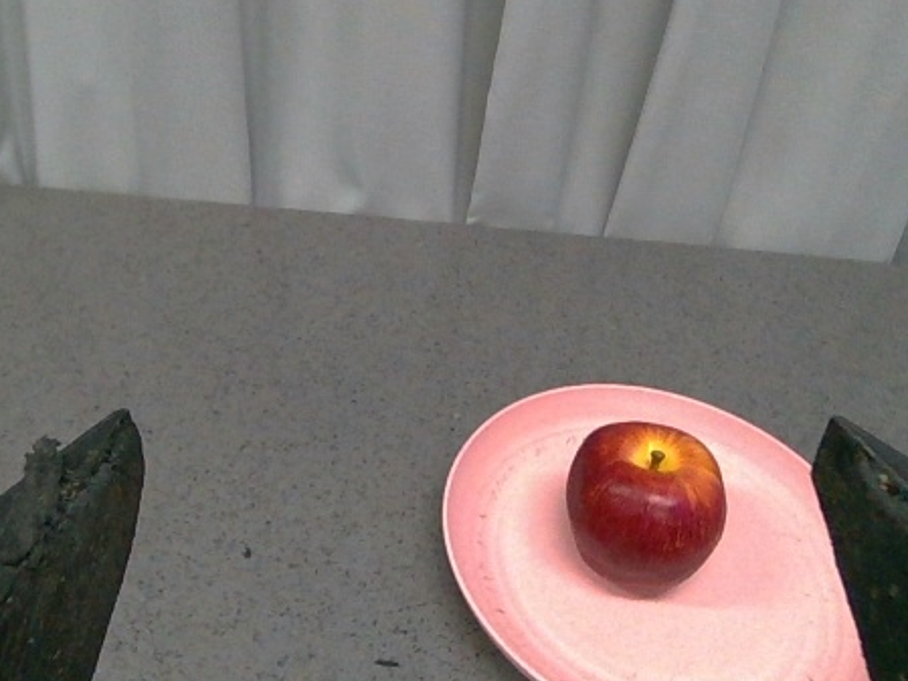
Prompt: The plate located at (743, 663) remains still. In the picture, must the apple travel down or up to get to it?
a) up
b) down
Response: b

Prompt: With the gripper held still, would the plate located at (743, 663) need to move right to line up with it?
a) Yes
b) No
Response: b

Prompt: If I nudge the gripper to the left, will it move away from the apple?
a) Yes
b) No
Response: a

